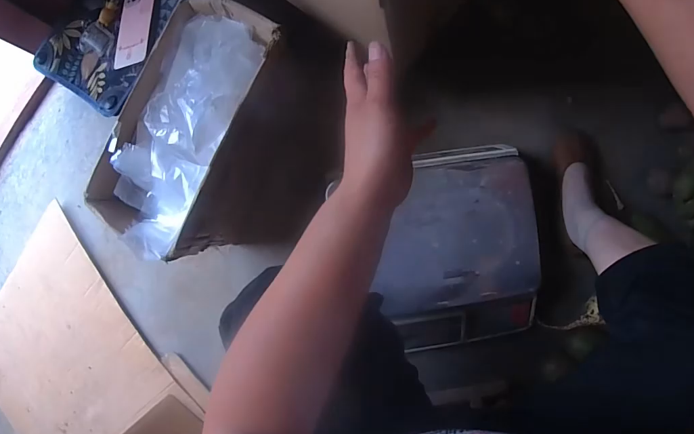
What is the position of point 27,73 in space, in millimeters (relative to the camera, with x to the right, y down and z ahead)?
(-843, -353, 798)

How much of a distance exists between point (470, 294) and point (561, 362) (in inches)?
9.42

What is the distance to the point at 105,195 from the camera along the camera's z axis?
1.809 ft

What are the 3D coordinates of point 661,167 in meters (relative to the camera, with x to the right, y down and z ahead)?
(0.609, -0.092, 0.640)

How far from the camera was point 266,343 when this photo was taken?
0.896 ft

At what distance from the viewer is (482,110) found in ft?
2.372

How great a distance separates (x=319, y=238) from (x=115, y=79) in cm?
52.9

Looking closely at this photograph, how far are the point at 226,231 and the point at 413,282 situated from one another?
32.7cm

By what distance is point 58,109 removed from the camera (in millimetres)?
818

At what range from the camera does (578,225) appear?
60.9 cm

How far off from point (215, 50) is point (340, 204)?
0.391 meters

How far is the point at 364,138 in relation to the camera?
0.970 feet

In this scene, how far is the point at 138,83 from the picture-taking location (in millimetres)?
531

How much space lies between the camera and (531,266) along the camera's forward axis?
0.617 metres

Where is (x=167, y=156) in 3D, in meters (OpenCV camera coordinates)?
(-0.262, -0.085, 0.564)

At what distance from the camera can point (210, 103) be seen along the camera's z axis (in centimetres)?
48.8
